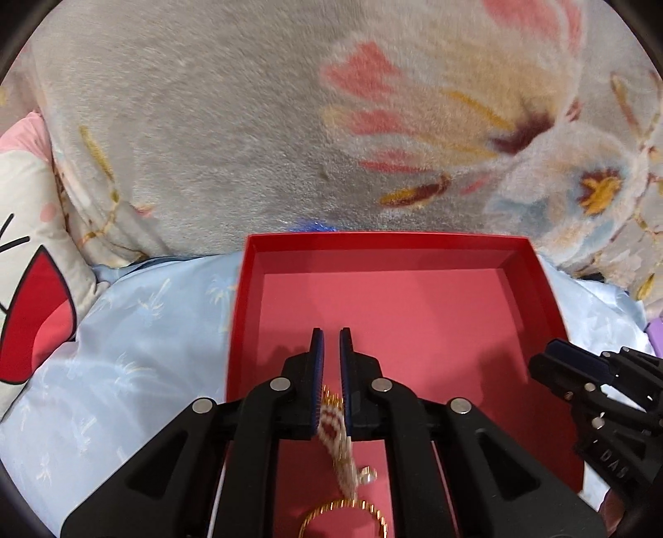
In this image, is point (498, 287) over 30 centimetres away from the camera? No
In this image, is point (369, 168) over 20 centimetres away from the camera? No
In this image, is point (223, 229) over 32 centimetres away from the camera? No
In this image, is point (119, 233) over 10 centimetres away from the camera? Yes
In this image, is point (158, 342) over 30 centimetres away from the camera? No
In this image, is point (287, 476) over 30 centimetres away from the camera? No
